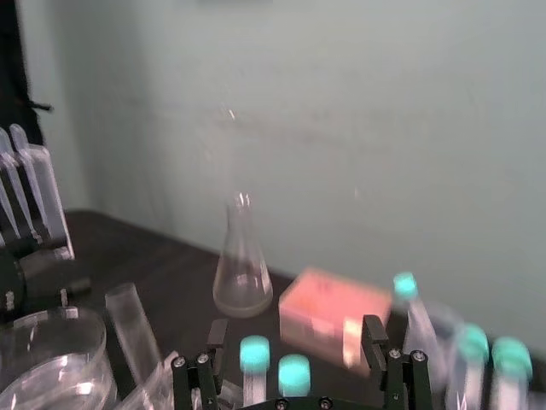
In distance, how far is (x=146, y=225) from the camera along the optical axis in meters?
1.154

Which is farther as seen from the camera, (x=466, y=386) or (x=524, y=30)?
(x=524, y=30)

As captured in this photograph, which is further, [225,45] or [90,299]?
[225,45]

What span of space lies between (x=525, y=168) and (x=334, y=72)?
37.3cm

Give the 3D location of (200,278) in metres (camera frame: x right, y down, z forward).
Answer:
(-0.120, 0.108, 0.531)

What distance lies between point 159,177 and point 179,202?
10.3 cm

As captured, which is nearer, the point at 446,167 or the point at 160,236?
the point at 446,167

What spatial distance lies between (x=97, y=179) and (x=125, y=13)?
0.589m

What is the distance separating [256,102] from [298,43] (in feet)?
0.512

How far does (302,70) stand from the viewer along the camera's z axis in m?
0.684

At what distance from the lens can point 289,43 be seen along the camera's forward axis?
0.678 m

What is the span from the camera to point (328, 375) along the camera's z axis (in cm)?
37.0

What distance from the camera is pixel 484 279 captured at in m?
0.636

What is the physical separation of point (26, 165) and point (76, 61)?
712 millimetres

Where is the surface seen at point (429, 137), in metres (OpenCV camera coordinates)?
(0.277, -0.131, 0.605)

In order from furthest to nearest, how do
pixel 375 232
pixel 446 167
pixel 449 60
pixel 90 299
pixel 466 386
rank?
pixel 375 232 > pixel 446 167 > pixel 449 60 > pixel 90 299 > pixel 466 386

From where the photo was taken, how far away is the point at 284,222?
0.842m

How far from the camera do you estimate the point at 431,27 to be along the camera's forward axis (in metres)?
0.549

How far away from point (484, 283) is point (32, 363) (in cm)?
70.1

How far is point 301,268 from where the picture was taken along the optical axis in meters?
0.864

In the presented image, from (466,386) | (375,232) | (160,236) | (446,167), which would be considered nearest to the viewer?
(466,386)

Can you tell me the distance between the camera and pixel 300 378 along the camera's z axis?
22.4 cm

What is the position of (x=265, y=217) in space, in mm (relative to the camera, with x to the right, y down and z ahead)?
(-27, 18, 867)
